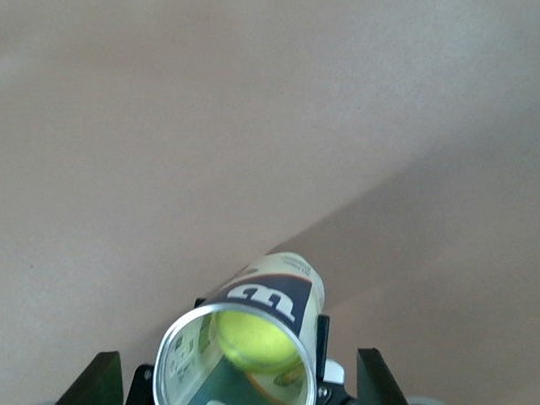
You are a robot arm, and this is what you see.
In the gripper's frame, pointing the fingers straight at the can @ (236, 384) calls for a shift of 0.4 cm left and 2.8 cm down.
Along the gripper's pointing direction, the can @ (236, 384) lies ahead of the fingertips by 3.1 cm.
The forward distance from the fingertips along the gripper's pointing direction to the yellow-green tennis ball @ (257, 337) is 3.7 cm.
